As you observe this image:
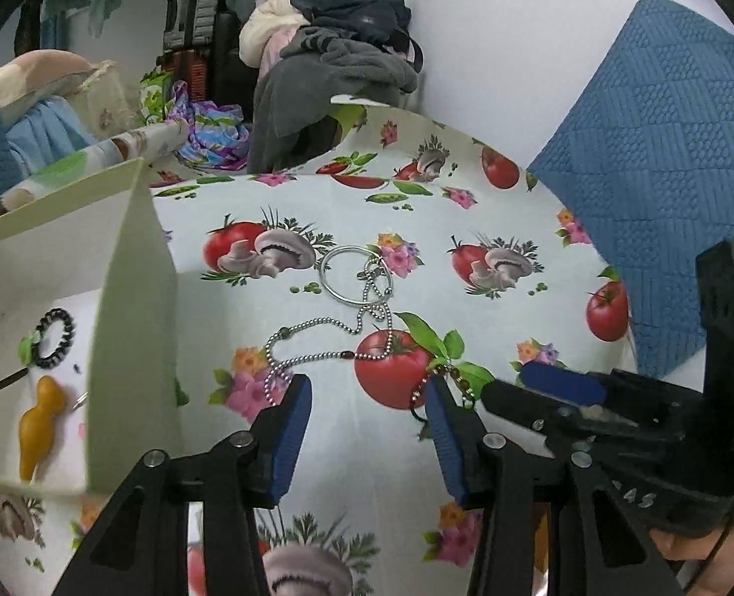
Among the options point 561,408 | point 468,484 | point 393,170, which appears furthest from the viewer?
point 393,170

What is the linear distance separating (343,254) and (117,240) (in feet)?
0.66

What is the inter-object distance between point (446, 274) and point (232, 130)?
110.9cm

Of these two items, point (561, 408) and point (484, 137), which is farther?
point (484, 137)

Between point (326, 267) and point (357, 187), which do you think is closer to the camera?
point (326, 267)

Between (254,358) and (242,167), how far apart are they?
1.06 m

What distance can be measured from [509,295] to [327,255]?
192 millimetres

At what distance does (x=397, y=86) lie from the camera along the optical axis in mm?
556

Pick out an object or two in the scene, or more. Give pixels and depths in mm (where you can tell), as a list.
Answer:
- silver ball chain (317, 356)
- black bead ring (53, 332)
- silver ring (355, 283)
- pale green box (133, 324): 114 mm

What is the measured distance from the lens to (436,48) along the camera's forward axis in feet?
2.20

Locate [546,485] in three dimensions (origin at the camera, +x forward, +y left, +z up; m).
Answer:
(0.060, -0.048, -0.050)

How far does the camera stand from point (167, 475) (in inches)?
2.29

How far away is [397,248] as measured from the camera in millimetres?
304

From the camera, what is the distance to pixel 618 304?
0.22 metres

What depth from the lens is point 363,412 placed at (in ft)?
0.64

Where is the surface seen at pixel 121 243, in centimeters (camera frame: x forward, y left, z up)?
(10.4, 11.1, 2.6)

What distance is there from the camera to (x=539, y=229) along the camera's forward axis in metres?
0.33

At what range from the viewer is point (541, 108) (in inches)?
16.31
